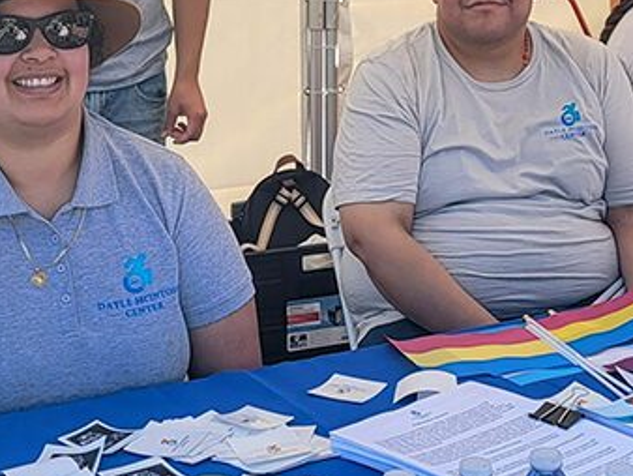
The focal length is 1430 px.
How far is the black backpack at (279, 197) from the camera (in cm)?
350.8
